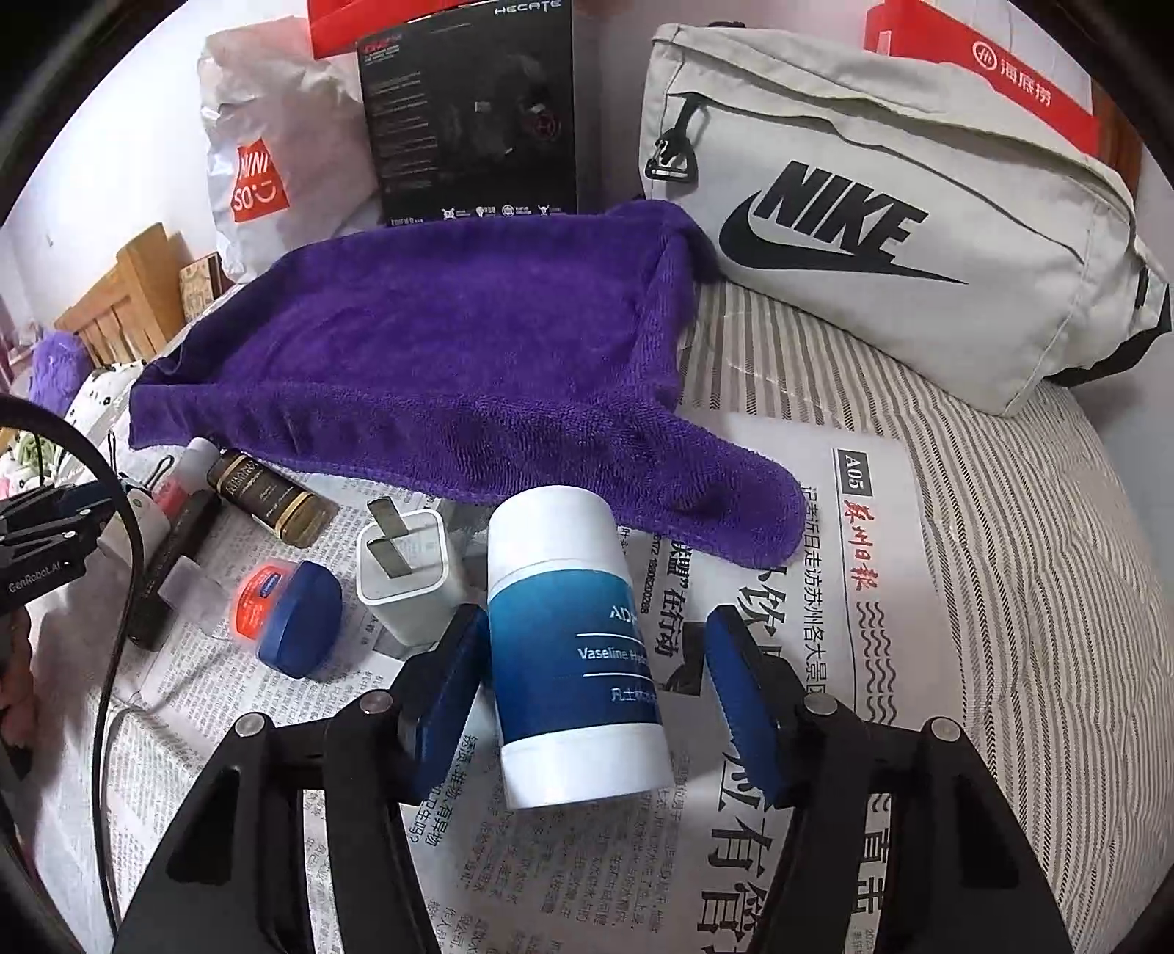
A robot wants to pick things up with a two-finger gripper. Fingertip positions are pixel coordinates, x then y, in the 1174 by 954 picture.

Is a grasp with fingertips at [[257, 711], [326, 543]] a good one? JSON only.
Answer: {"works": true}

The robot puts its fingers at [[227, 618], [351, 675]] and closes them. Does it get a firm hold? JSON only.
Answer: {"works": true}

